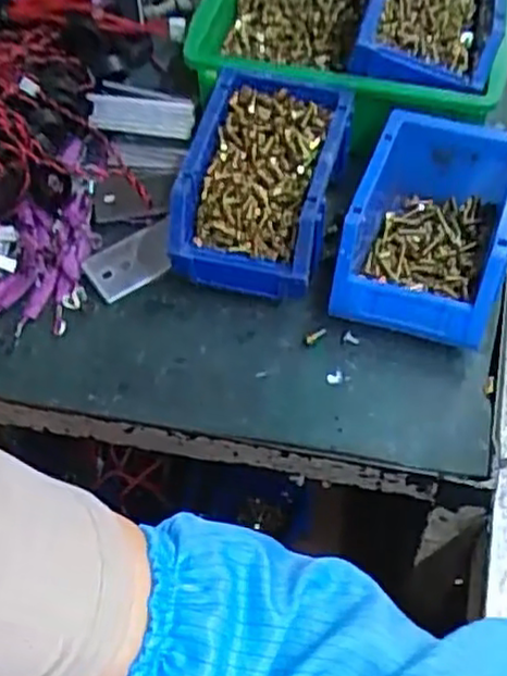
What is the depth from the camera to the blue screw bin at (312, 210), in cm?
56.7
